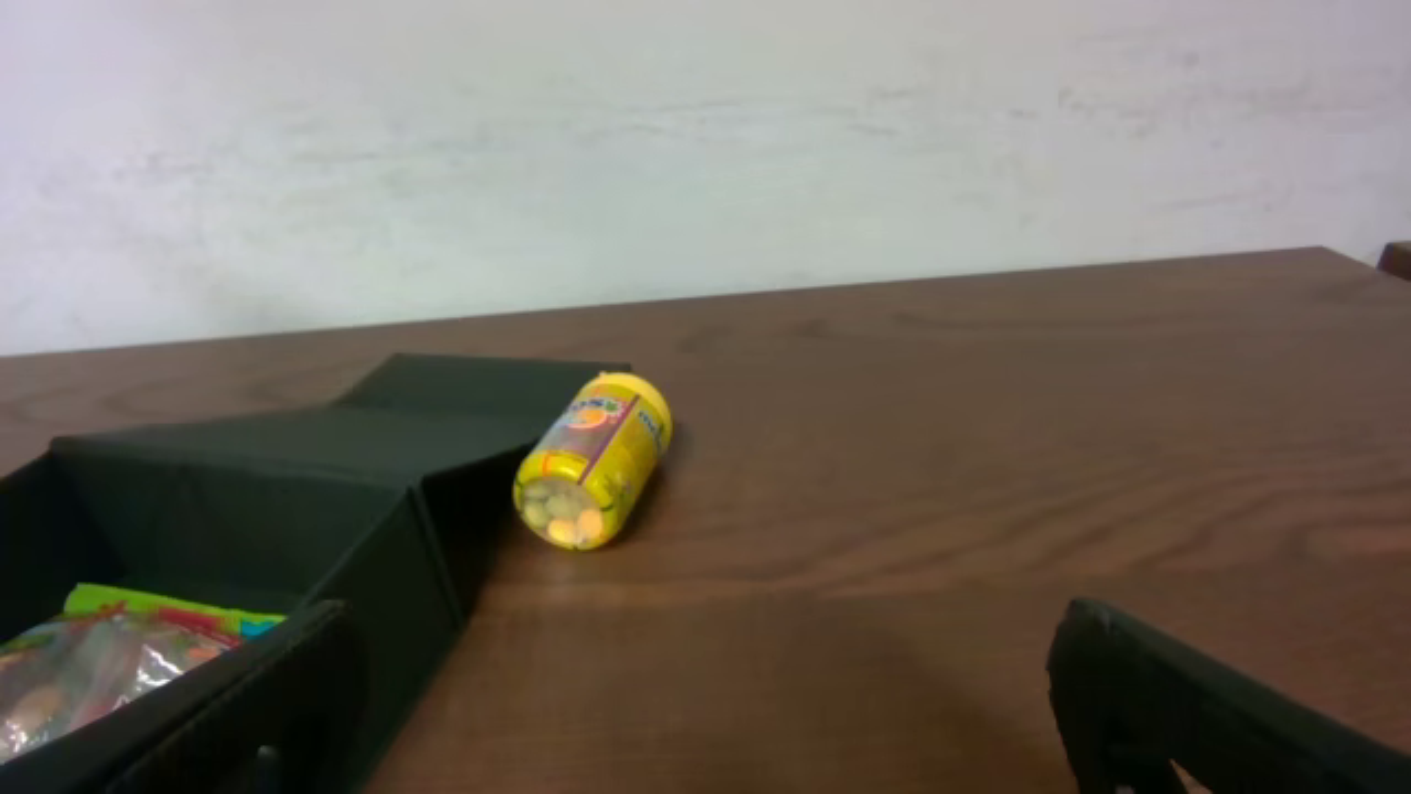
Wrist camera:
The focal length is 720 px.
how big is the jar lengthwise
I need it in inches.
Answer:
3.8
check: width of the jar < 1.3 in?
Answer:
No.
